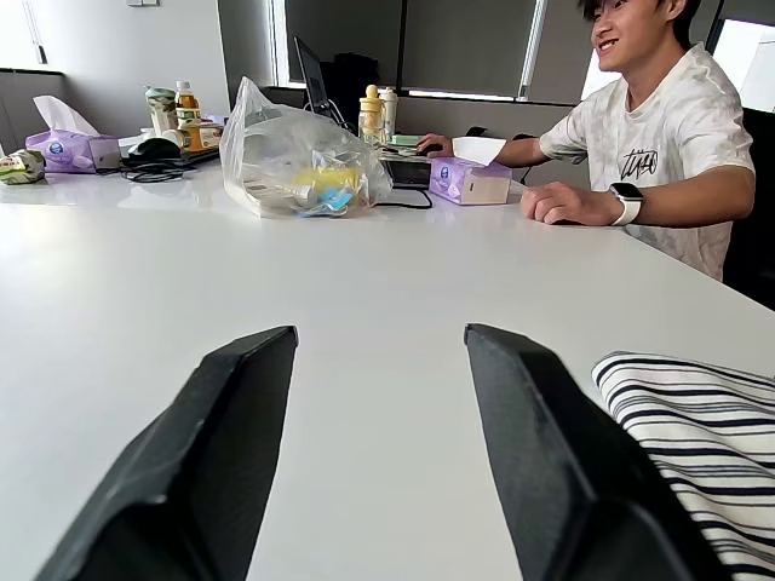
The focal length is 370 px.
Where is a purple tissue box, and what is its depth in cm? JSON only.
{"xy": [464, 182], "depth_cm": 62.3}
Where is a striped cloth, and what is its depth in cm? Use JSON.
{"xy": [700, 418], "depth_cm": 20.3}
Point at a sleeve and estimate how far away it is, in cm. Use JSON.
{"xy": [711, 138], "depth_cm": 61.5}
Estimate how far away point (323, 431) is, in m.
0.179
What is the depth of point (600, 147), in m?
0.865
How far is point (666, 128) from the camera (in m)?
0.717
